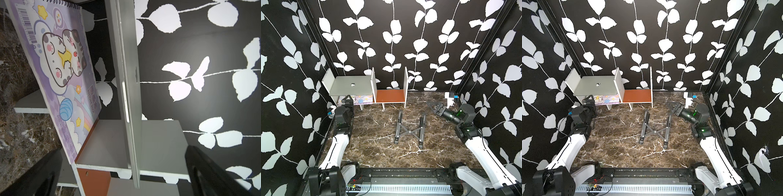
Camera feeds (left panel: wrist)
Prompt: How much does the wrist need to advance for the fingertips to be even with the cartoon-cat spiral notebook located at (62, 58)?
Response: 169 millimeters

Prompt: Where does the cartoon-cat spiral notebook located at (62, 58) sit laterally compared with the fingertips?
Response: left by 111 millimeters

